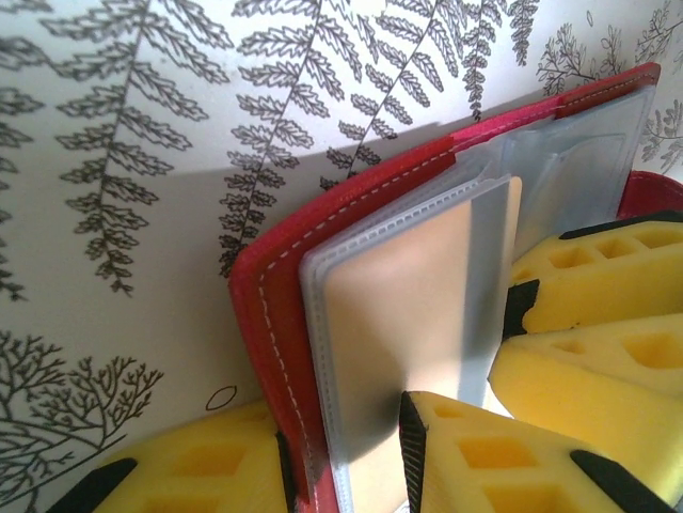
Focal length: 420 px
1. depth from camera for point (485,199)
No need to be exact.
8 cm
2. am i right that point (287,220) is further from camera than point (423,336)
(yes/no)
No
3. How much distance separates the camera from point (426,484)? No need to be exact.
7 cm
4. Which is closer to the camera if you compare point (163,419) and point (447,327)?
Point (163,419)
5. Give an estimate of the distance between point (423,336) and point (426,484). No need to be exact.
3 cm
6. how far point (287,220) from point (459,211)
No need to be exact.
3 cm
